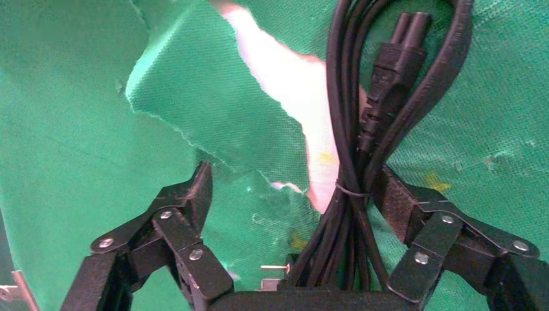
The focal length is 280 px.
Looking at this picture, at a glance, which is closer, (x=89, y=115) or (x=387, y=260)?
(x=387, y=260)

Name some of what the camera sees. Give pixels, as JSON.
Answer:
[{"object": "power cord", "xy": [362, 129]}]

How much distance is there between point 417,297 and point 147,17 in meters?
0.202

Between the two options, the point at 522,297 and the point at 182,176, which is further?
the point at 182,176

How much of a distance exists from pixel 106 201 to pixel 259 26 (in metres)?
0.214

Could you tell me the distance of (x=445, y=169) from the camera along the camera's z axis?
14.8cm

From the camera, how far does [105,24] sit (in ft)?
0.624

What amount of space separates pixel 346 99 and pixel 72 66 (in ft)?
0.693

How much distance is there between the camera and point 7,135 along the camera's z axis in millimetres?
277

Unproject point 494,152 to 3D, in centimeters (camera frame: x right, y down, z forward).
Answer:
(10.8, -0.3, 13.7)

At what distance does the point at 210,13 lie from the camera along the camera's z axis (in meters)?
0.154

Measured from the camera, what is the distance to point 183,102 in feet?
0.555

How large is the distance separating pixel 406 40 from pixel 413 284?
0.330 feet

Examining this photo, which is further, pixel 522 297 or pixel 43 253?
pixel 43 253

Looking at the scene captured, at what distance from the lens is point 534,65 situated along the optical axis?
0.399 feet

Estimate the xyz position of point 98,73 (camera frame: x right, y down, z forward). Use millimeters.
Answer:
(-132, -64, 209)

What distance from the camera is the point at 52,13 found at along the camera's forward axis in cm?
20.3

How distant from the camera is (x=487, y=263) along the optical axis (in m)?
0.096
